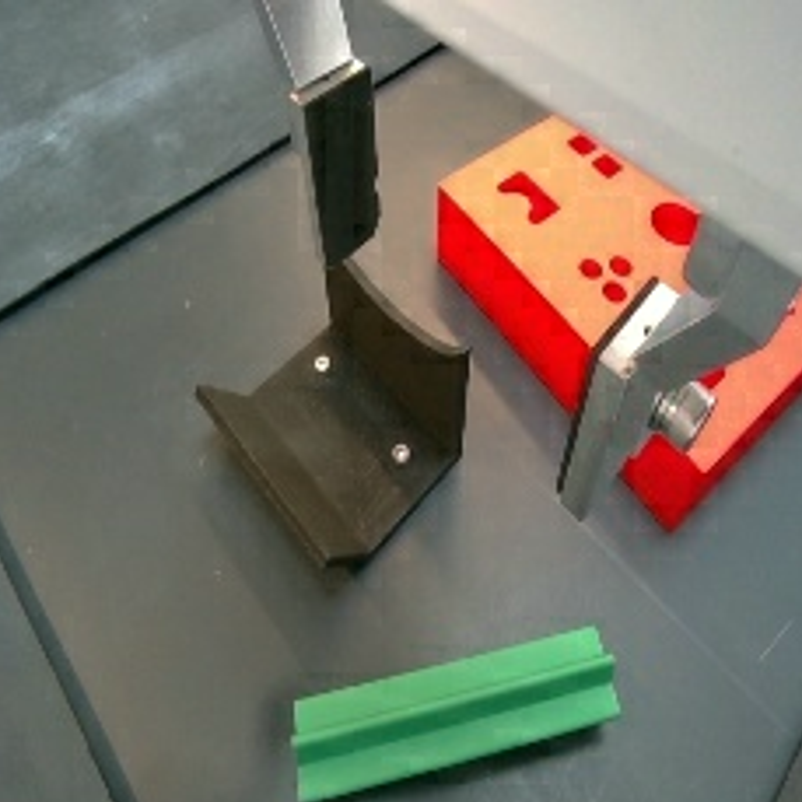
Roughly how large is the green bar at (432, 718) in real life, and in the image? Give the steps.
True size ≈ 14.9 cm
Edges: (295, 753), (611, 674)
Size in pixels = sqrt((611 - 295)^2 + (753 - 674)^2) = 326 px
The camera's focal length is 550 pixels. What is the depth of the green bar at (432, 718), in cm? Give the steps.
Depth = focal length * true size / size in pixels = 550 * 14.9 / 326 = 25.1 cm
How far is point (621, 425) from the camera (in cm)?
11.0
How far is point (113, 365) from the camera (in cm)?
37.3
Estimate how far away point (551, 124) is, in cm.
42.2
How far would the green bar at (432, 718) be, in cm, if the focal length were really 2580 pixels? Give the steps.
Depth = focal length * true size / size in pixels = 2580 * 14.9 / 326 = 117.9 cm
